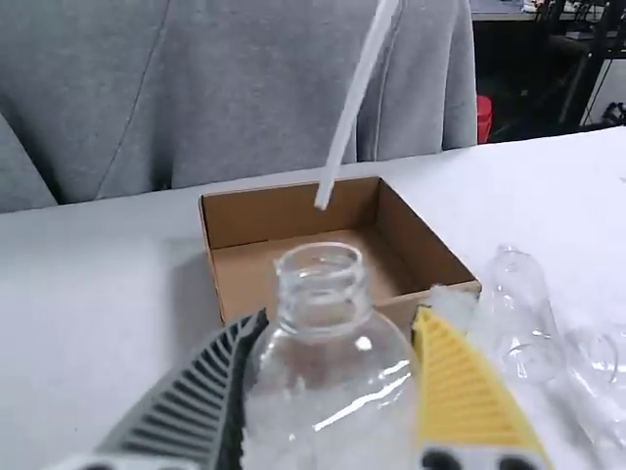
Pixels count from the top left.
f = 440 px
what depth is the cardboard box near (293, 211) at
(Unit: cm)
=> 39.1 cm.
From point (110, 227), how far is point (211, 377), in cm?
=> 35.7 cm.
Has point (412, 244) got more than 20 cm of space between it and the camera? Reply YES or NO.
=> YES.
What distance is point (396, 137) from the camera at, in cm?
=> 52.2 cm.
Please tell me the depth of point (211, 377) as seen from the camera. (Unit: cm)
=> 9.6 cm.
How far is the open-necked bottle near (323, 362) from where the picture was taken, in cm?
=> 10.5 cm.
